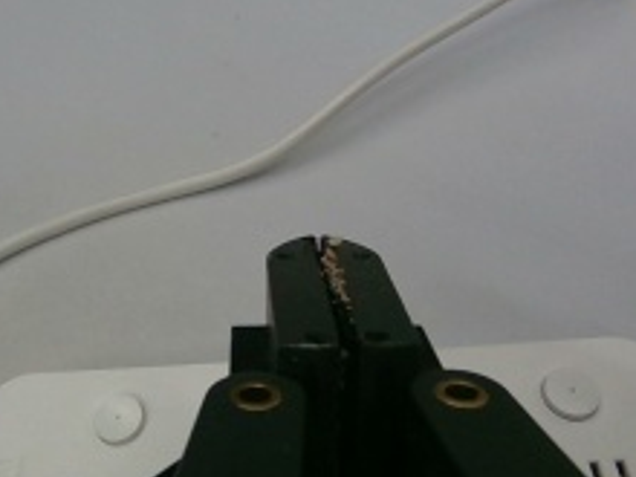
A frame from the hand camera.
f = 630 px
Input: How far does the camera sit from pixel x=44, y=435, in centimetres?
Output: ~17.7 cm
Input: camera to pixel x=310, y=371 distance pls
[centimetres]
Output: ~7.5 cm
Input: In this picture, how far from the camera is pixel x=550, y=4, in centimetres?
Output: ~34.3 cm
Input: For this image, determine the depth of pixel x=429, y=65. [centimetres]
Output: ~31.7 cm
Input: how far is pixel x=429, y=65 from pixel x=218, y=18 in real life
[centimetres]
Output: ~12.5 cm
